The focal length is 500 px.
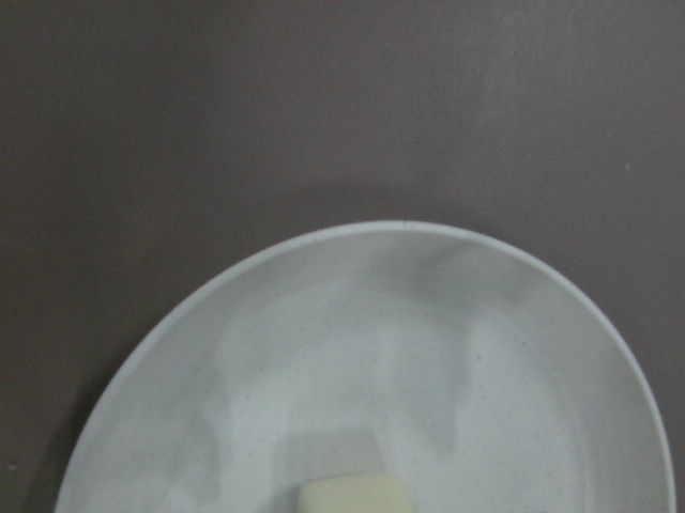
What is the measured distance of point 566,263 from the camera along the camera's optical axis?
20.5cm

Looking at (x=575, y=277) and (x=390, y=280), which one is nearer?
(x=390, y=280)

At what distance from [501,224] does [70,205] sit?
0.160 m

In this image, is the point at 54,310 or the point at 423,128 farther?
the point at 423,128

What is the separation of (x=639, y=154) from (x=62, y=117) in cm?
22.9

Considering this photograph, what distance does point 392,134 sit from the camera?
193mm

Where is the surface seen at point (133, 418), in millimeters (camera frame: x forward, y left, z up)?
(159, 67, -51)

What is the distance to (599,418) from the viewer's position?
0.192m

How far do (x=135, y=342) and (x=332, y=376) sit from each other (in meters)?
0.070

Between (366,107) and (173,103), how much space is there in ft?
0.233

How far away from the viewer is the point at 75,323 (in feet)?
0.550

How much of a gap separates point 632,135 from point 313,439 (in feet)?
0.604

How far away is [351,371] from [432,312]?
0.038 meters

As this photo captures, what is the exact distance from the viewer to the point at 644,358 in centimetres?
20.9

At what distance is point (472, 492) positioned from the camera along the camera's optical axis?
18.8 cm

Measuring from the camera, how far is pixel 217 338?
170 millimetres

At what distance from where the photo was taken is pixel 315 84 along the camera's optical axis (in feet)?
0.618

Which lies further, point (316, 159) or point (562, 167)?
point (562, 167)

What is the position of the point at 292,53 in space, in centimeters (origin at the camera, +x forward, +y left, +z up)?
(18.8, 1.9, 7.8)

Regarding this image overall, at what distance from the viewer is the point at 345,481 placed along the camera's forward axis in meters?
0.177

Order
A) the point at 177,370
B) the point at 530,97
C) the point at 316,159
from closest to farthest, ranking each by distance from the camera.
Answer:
the point at 177,370
the point at 316,159
the point at 530,97

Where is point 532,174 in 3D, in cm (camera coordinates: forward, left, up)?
(20.5, -7.8, 3.5)

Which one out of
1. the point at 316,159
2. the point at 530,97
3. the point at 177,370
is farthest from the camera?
the point at 530,97
